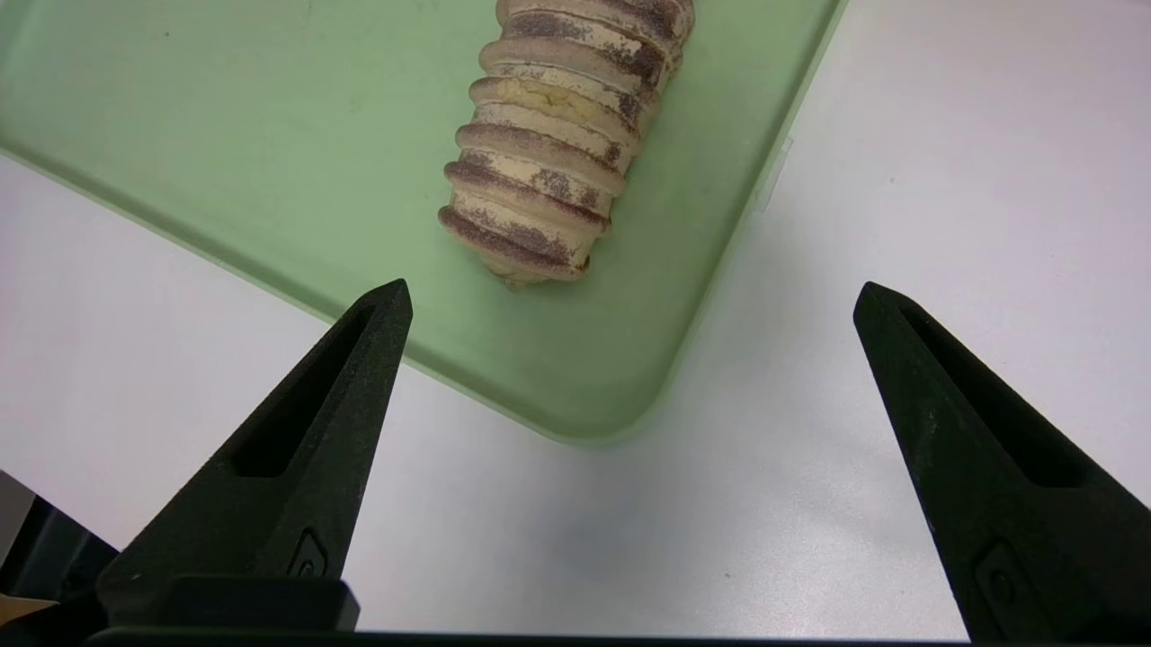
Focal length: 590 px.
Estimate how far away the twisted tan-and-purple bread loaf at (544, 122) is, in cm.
20.9
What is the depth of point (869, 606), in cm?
20.2
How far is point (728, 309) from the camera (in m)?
0.220
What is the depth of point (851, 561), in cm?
20.4
